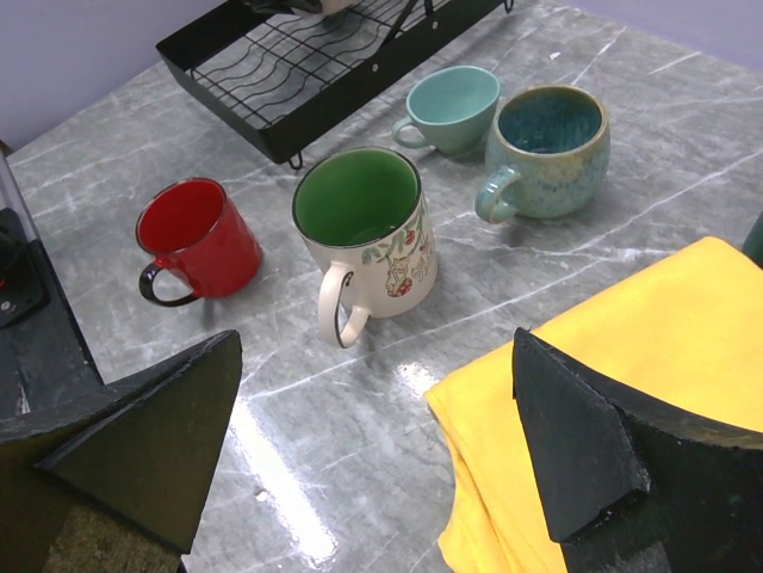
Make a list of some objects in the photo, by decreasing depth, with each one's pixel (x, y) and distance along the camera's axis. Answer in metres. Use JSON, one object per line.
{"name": "black wire rack", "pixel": [281, 82], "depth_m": 0.643}
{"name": "blue ceramic mug", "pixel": [453, 109], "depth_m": 0.511}
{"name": "red mug", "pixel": [192, 230], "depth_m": 0.472}
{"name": "blue ceramic mug", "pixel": [547, 148], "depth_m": 0.463}
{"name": "white mug", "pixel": [361, 215], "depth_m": 0.441}
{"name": "yellow cloth", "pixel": [684, 331], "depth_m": 0.328}

